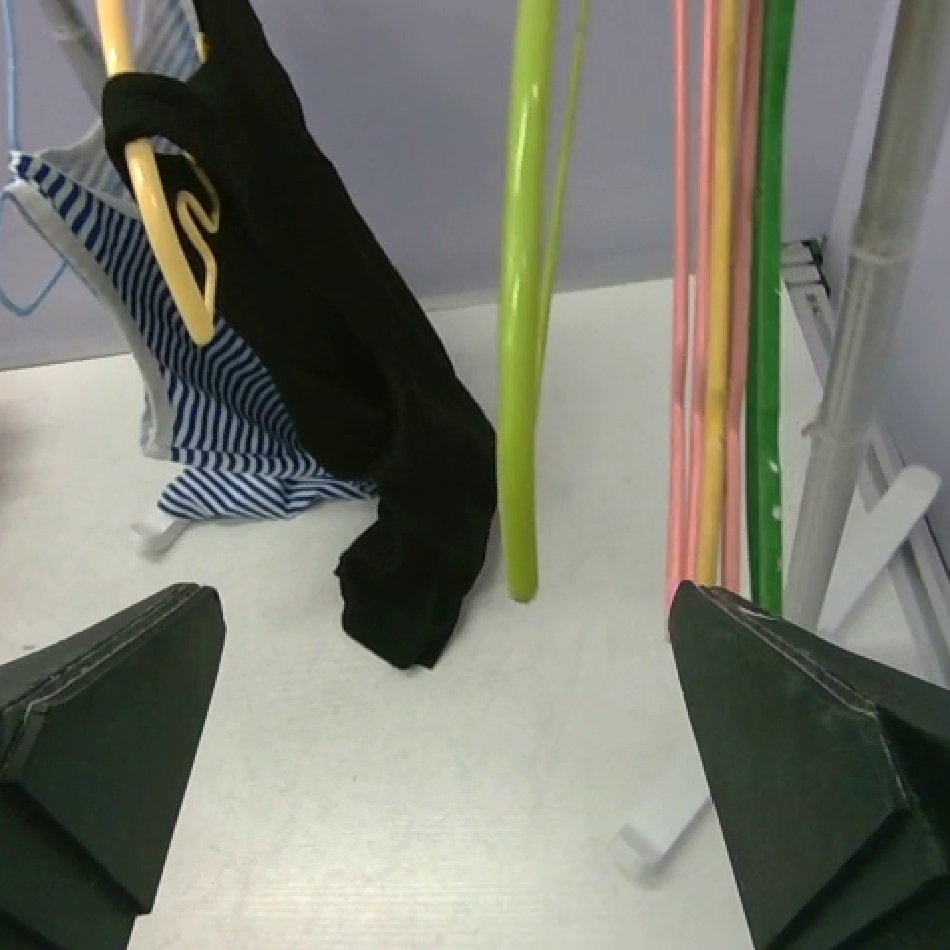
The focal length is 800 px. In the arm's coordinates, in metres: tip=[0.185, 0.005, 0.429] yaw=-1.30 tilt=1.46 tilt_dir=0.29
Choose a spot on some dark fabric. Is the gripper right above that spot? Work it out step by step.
Dark fabric: pixel (312, 290)
Spot straight below the gripper: (568, 879)
Error right in the image: about -0.105 m
Error up in the image: about 0.267 m
Image right, in the arm's axes = (cos(yaw), sin(yaw)) = (cos(-1.30), sin(-1.30)) = (0.267, -0.964)
Image up, in the arm's axes = (-sin(yaw), cos(yaw)) = (0.964, 0.267)
Move = error right * image right + error up * image up = -0.105 * (0.267, -0.964) + 0.267 * (0.964, 0.267) = (0.229, 0.173) m
New position = tip + move = (0.185, 0.005) + (0.229, 0.173) = (0.414, 0.178) m
Distance to move = sqrt(0.229^2 + 0.173^2) = 0.287 m
Lined up (within 0.02 m)? 0.287 >= 0.02, so no
